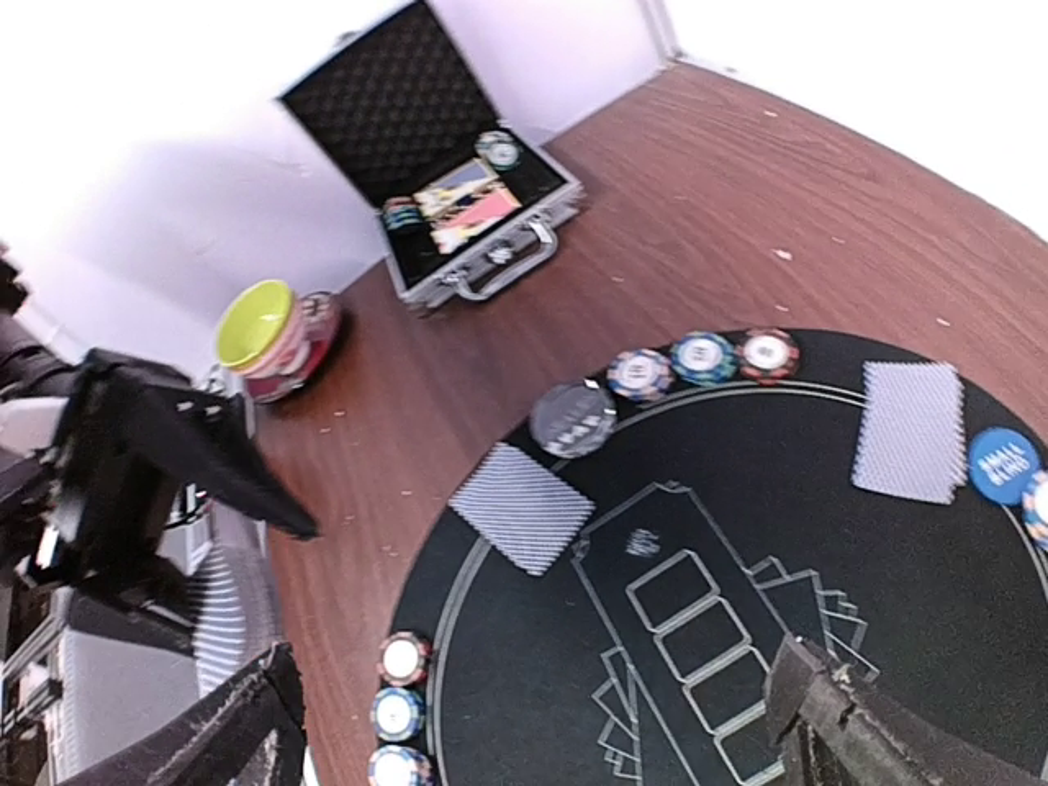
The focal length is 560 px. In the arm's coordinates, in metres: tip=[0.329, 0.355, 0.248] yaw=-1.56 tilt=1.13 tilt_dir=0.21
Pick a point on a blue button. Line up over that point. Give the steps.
Blue button: pixel (1002, 457)
Spot straight below the gripper: (708, 724)
Error right in the image ≈ 0.208 m
Error up in the image ≈ 0.104 m
Image right, in the arm's axes = (cos(yaw), sin(yaw)) = (cos(-1.56), sin(-1.56)) = (0.011, -1.000)
Image up, in the arm's axes = (-sin(yaw), cos(yaw)) = (1.000, 0.011)
Move = error right × image right + error up × image up = 0.208 × (0.011, -1.000) + 0.104 × (1.000, 0.011) = (0.106, -0.207) m
Target = tip + move = (0.329, 0.355) + (0.106, -0.207) = (0.435, 0.148) m
Distance to move = √(0.106² + (-0.207)²) = 0.233 m
Lined up before the move (within 0.02 m)? 0.233 ≥ 0.02, so no
